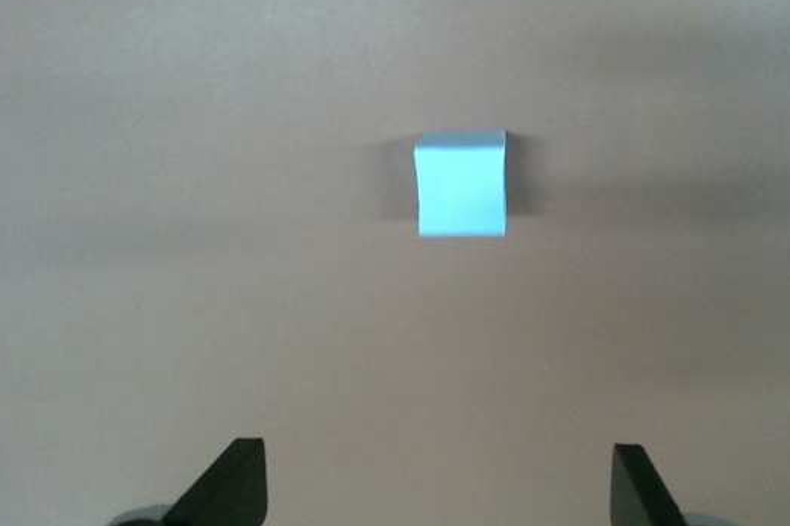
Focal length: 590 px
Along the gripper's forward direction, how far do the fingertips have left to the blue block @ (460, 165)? 23.4 cm
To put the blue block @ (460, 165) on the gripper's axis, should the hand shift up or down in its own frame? up
